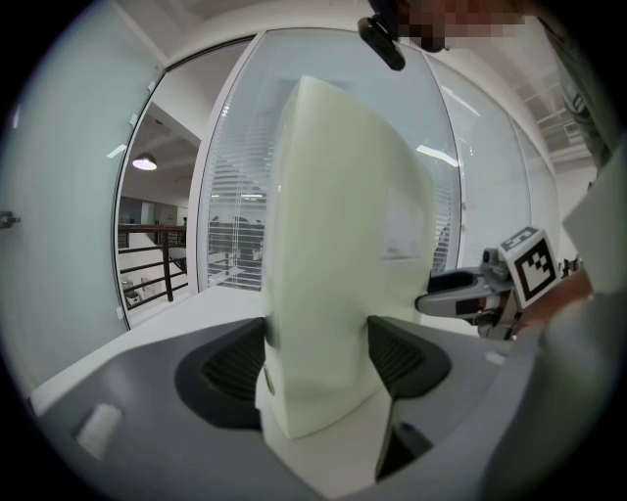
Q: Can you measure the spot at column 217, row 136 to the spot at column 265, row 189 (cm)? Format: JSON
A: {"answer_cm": 33}
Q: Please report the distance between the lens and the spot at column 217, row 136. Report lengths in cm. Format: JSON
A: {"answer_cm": 44}
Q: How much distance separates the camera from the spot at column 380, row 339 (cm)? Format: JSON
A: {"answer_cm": 7}
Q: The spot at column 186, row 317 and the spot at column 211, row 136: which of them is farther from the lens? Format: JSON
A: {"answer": "spot at column 211, row 136"}
